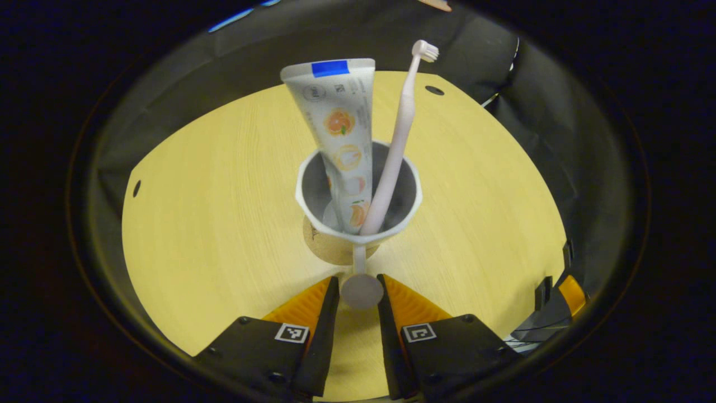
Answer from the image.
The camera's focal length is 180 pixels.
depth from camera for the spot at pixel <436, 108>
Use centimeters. 31cm
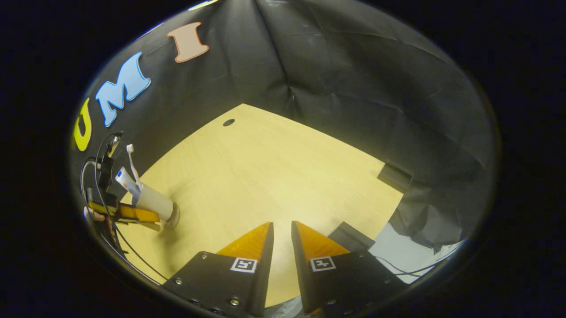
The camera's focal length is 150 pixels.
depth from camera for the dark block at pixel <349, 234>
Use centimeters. 18cm
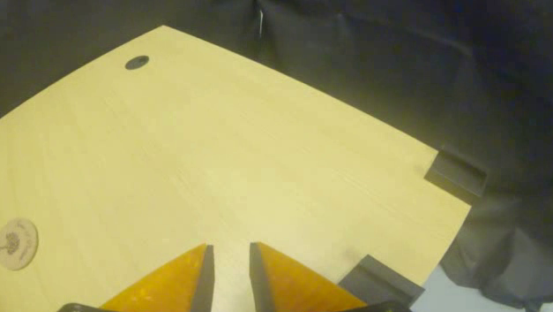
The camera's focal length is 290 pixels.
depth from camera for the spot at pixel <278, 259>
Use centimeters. 13cm
